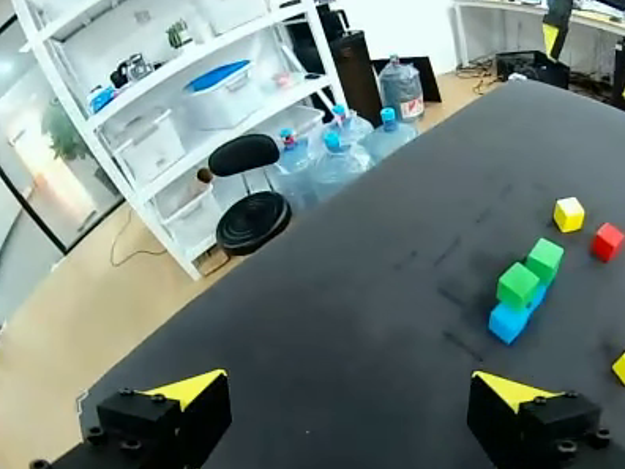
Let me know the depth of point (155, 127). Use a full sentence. Measured from the camera, point (155, 127) is 1253 millimetres away.
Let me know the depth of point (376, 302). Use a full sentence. Measured from the camera, point (376, 302) is 367 millimetres away.
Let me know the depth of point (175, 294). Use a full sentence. Measured from the camera, point (175, 294) is 1684 millimetres away.
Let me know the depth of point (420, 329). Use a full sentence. Measured from the camera, point (420, 329) is 323 millimetres away.
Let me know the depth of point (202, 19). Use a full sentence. Measured from the camera, point (202, 19) is 1182 millimetres away.
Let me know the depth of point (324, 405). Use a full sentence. Measured from the camera, point (324, 405) is 300 millimetres away.
